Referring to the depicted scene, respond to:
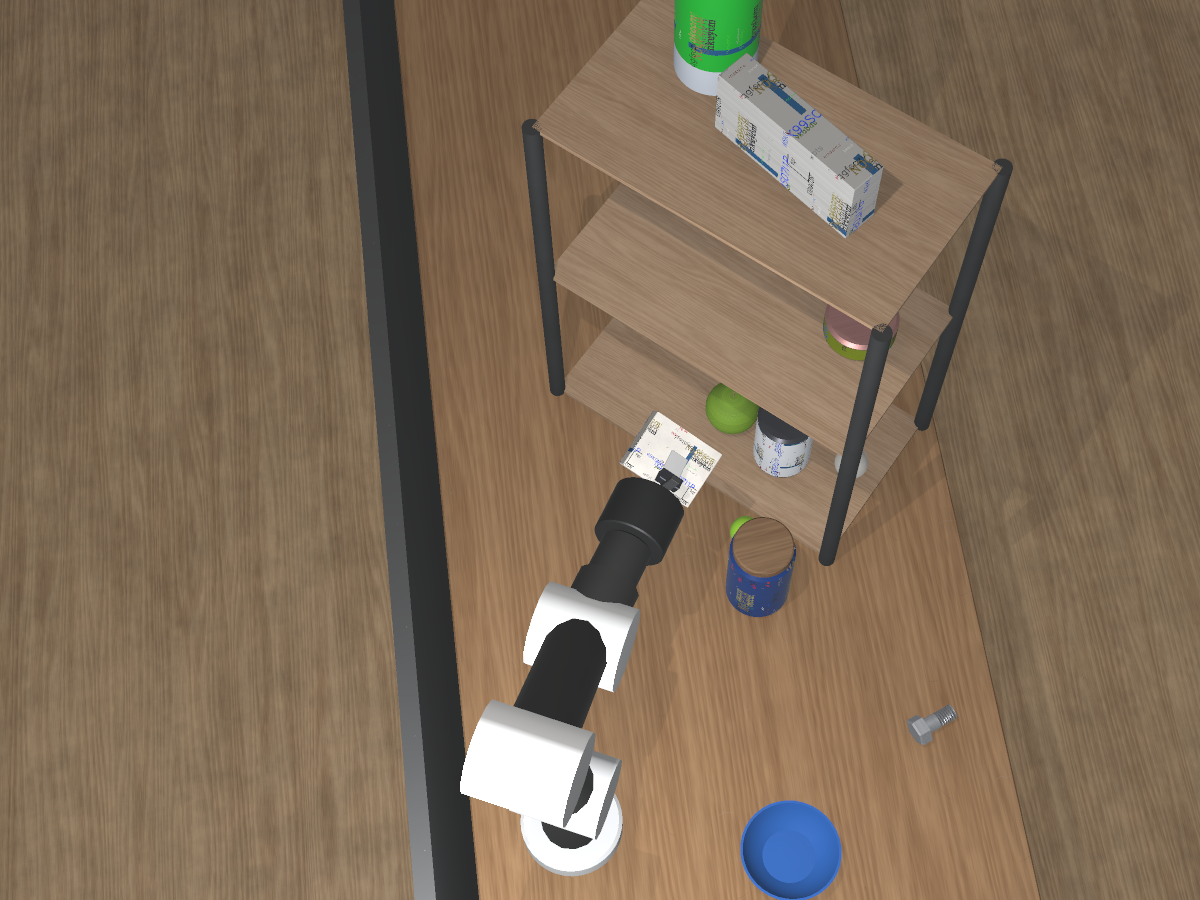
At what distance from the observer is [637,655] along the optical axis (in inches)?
89.22

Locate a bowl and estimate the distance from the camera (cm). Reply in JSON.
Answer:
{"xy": [790, 850], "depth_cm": 215.6}

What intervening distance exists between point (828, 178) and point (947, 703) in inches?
30.37

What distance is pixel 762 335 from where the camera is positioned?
6.912 feet

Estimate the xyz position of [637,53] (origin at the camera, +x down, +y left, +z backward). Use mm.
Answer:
(-416, -39, -1913)

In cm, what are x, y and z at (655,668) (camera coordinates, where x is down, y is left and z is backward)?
(27.1, -6.9, -225.9)

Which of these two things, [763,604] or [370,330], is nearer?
[370,330]

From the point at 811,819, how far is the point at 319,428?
4.467ft

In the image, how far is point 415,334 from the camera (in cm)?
244.6

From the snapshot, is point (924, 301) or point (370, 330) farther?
point (924, 301)

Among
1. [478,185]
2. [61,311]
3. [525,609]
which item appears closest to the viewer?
[525,609]

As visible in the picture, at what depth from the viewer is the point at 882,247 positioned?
180.7 centimetres

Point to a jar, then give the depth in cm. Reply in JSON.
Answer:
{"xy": [760, 567], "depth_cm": 215.1}

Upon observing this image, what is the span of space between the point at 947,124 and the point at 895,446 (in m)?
1.249

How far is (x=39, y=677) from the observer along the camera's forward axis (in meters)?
3.014

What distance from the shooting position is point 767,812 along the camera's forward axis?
215.1 centimetres

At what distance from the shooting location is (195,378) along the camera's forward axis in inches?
127.57

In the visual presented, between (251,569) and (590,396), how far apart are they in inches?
36.54

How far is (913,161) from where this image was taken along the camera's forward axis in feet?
6.066
